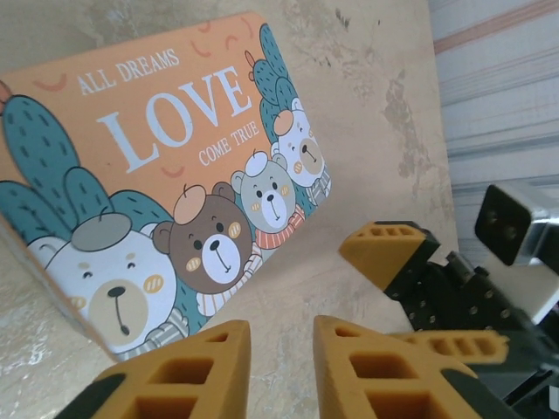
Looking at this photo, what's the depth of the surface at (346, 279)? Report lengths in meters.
0.380 meters
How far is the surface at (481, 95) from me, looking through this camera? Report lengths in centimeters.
65.4 centimeters
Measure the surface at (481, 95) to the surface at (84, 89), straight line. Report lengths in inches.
28.5 inches
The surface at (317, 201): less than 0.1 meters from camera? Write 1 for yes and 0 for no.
0
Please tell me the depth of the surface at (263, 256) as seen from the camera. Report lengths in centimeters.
19.4 centimeters
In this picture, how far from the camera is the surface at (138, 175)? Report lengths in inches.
5.8 inches
